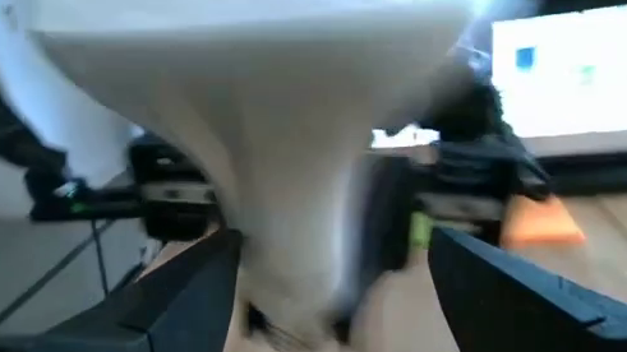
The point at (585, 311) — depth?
About 0.064 m
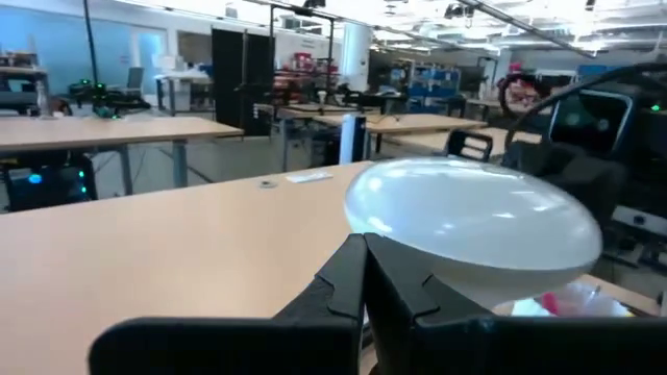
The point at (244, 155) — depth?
About 3.662 m
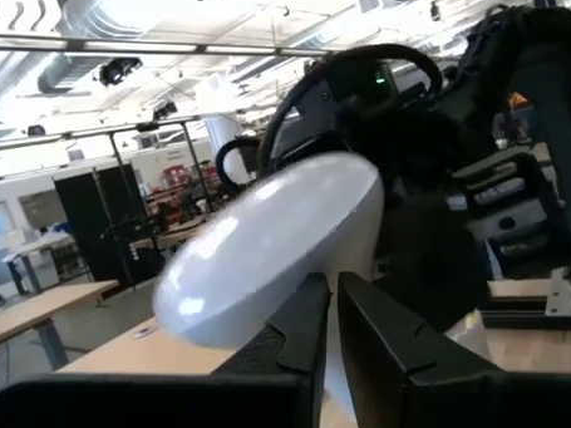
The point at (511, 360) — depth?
About 0.519 m
